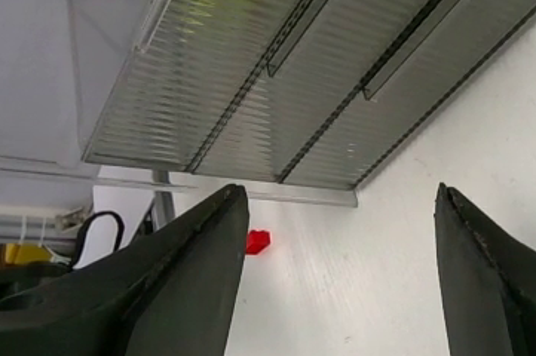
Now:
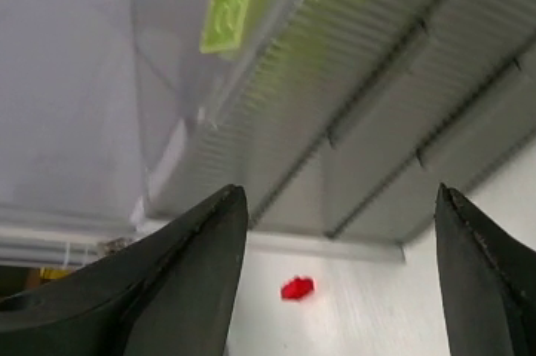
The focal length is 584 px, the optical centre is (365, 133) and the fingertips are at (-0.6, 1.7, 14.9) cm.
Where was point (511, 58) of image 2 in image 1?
out of view
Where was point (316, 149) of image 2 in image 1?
[255, 80]
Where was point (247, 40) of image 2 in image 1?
out of view
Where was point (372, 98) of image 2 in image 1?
[307, 21]
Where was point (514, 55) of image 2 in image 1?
out of view
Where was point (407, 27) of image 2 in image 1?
out of view
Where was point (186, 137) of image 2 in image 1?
[118, 72]
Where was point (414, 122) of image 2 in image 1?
[356, 50]
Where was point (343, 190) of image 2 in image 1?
[289, 128]
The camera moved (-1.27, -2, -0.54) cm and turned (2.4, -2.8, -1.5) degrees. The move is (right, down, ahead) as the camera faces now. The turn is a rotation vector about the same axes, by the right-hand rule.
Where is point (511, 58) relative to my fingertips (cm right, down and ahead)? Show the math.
In image 1: out of view, so can't triangulate
Depth by eye: about 24.0 cm
Right of the camera = (x - centre x) * depth / focal length = (511 - 365) * 24.0 / 584 = 6.0 cm
Down from the camera = (y - centre y) * depth / focal length = (58 - 133) * 24.0 / 584 = -3.1 cm
From the fingertips = (right, down, depth) - fingertips = (6.0, -3.1, 24.0) - (-0.6, 1.7, 14.9) = (6.6, -4.8, 9.1) cm
Between the fingers? no
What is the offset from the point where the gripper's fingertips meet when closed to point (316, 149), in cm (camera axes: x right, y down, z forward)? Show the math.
In image 1: (255, 80)
Lens distortion: small
Corrected for the turn = (255, 80) rotated by (-2.4, 2.8, 1.5) degrees = (286, 102)
Disparity in y = 102 - 149 = -47 px
Pixels from centre = 102 - 133 = -31 px
Depth = (focal length * move down - pixels from centre * move ahead) / disparity = (584 * (-2) - (-31) * (-0.54)) / (-47) = (-1168 - 16.74) / (-47) = -1184.74 / (-47) = 25.2 cm
Right of the camera = (x - centre x) * depth / focal length = (316 - 365) * 25.2 / 584 = -2.1 cm
Down from the camera = (y - centre y) * depth / focal length = (149 - 133) * 25.2 / 584 = 0.7 cm
From the fingertips = (right, down, depth) - fingertips = (-2.1, 0.7, 25.2) - (-0.6, 1.7, 14.9) = (-1.5, -1.0, 10.3) cm
Between the fingers? no
